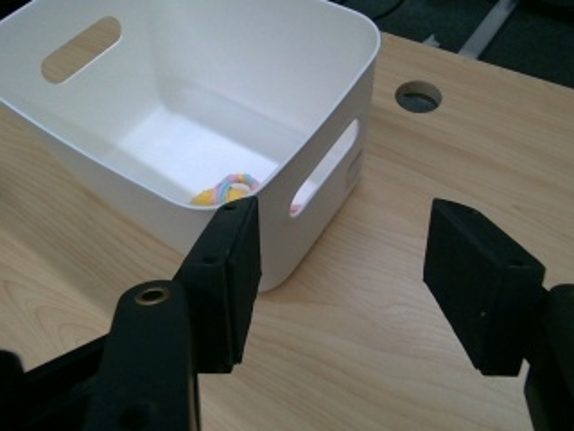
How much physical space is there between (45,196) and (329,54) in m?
0.308

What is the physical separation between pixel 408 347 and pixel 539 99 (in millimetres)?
301

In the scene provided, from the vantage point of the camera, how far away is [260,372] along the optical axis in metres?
0.290

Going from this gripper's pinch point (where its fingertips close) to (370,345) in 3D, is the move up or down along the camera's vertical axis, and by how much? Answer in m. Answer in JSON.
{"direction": "down", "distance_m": 0.090}

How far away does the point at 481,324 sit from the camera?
0.257 feet

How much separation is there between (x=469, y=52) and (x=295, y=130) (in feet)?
3.894

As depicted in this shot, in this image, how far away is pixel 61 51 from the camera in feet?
1.677

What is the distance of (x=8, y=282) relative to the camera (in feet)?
1.166

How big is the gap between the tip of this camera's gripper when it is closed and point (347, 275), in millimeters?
215

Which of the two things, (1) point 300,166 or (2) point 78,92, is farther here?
(2) point 78,92

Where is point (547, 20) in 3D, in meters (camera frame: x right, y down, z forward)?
(0.974, -0.726, 1.385)

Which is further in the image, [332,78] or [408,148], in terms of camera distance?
[408,148]

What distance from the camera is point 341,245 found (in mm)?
334

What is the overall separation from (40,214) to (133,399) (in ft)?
1.325

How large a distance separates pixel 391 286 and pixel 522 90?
0.886 feet

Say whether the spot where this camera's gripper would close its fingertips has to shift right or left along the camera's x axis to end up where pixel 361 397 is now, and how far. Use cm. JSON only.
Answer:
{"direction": "right", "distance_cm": 3.7}

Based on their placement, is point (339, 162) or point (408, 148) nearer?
point (339, 162)

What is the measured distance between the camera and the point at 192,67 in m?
0.422

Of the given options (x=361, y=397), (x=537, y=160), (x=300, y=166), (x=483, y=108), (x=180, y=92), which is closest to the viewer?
(x=300, y=166)

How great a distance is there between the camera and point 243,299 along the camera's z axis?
0.280ft

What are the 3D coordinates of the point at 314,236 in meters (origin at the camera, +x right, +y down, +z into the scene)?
(0.023, 0.017, 0.317)

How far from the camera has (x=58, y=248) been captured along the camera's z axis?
367 millimetres

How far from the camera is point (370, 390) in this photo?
0.275 m

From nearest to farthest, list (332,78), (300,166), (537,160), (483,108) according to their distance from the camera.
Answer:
(300,166) < (332,78) < (537,160) < (483,108)

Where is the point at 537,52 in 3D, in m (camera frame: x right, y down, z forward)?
(0.880, -0.571, 1.308)

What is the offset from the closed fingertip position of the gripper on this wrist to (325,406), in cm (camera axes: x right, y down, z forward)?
(1.2, 12.7, 16.1)

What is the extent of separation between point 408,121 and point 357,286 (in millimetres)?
188
